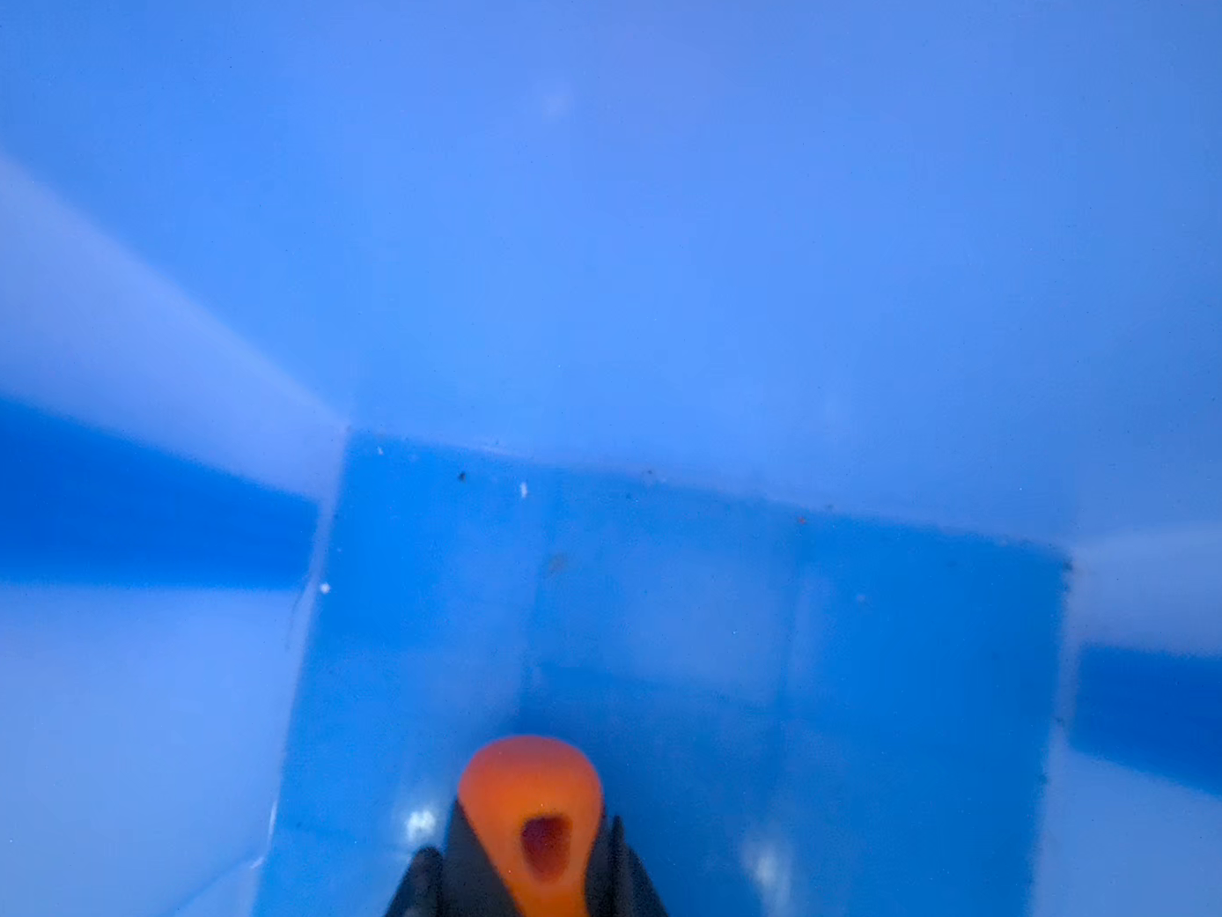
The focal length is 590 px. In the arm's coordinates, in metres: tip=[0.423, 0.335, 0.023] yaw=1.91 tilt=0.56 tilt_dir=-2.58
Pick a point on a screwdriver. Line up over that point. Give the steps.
Screwdriver: pixel (533, 808)
Where the gripper would land: (520, 874)
Gap right in the image: about 0.004 m
Gap up in the image: about 0.014 m
Image right, in the arm's axes = (cos(yaw), sin(yaw)) = (cos(1.91), sin(1.91)) = (-0.333, 0.943)
Image up, in the arm's axes = (-sin(yaw), cos(yaw)) = (-0.943, -0.333)
Move = gap right * image right + gap up * image up = 0.004 * (-0.333, 0.943) + 0.014 * (-0.943, -0.333) = (-0.015, -0.001) m
Target = tip + move = (0.423, 0.335) + (-0.015, -0.001) = (0.408, 0.334) m
Length of the move = sqrt((-0.015)^2 + (-0.001)^2) = 0.015 m
Lined up to begin with (within 0.02 m)? 0.015 < 0.02, so yes
